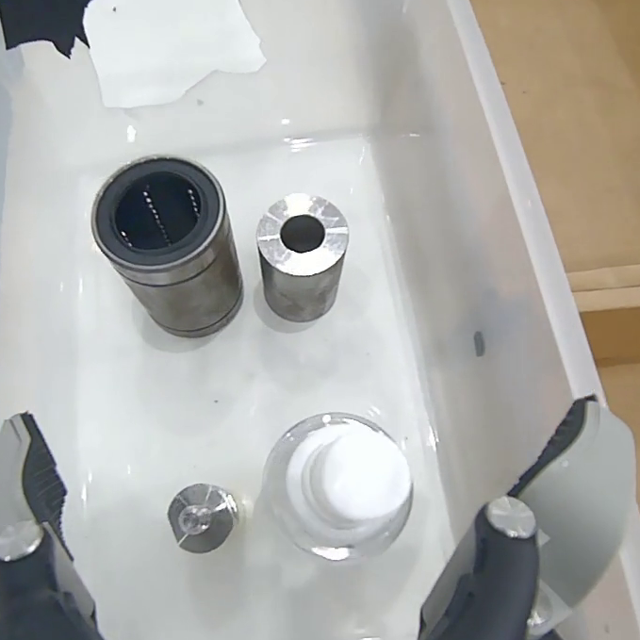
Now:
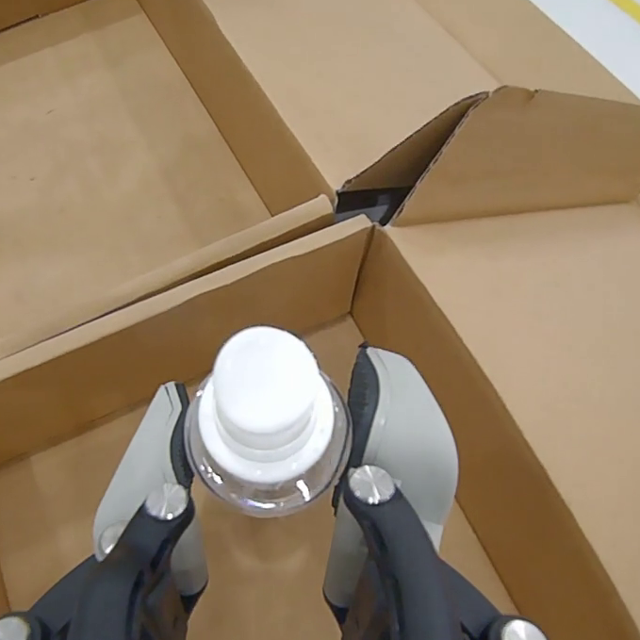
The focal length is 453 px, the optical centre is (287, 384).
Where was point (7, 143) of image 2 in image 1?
[494, 46]
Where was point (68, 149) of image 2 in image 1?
[561, 75]
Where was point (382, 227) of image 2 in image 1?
out of view
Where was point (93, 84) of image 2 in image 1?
[583, 16]
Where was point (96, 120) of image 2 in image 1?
[589, 55]
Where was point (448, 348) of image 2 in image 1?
out of view
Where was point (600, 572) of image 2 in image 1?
out of view
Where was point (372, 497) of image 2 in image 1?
moved
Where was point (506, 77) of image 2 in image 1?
out of view
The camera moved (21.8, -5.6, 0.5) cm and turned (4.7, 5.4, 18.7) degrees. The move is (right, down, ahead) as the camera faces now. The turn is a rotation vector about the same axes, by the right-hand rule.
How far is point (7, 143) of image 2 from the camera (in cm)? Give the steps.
Same point in image 1: (494, 46)
Lens distortion: too large to triangulate
Depth ≈ 29.0 cm
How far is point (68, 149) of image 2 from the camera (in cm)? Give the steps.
Same point in image 1: (561, 75)
Lens distortion: too large to triangulate
Depth ≈ 28.6 cm
